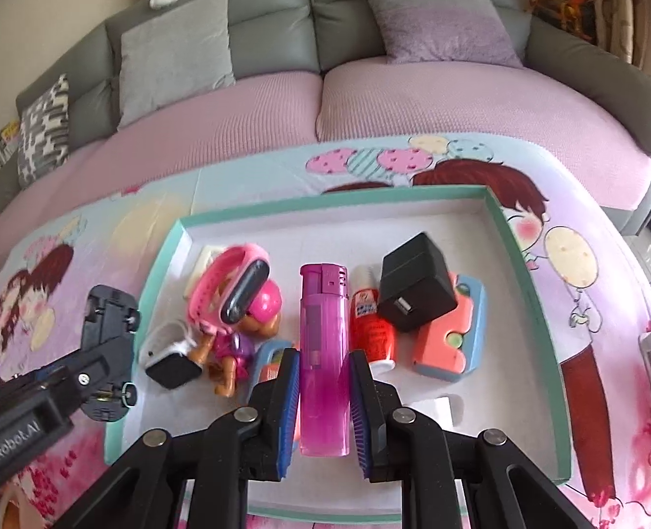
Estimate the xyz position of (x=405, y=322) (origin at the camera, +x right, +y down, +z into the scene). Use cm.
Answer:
(4.9, 3.5, 17.6)

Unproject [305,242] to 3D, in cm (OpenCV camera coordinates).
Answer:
(-1.7, -1.9, 25.7)

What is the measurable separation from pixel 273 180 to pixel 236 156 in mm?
150

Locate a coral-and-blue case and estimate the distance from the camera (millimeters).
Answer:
(455,330), 166 millimeters

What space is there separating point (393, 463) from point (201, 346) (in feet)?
0.503

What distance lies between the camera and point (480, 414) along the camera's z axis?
0.148 metres

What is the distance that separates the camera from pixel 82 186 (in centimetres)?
51.9

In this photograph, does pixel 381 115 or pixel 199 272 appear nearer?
pixel 199 272

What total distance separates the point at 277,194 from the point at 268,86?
50.1 cm

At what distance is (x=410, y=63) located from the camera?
23.69 inches

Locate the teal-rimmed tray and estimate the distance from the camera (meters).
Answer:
(528, 296), 0.170 meters

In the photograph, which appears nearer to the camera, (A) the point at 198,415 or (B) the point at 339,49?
(A) the point at 198,415

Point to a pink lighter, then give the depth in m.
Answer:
(323, 360), 0.112 m

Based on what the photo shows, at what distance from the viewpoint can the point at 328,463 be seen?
14.9 centimetres

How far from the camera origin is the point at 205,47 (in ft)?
2.102

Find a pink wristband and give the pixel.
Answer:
(229,289)

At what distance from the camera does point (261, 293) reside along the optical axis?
18.8 cm

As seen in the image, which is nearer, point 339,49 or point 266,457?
point 266,457

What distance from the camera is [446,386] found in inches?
6.47

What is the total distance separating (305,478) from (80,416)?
217 millimetres

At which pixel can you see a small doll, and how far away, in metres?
(242, 340), 0.181 metres

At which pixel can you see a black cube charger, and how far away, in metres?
(416, 289), 0.161 metres

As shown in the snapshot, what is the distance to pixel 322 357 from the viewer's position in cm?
11.2
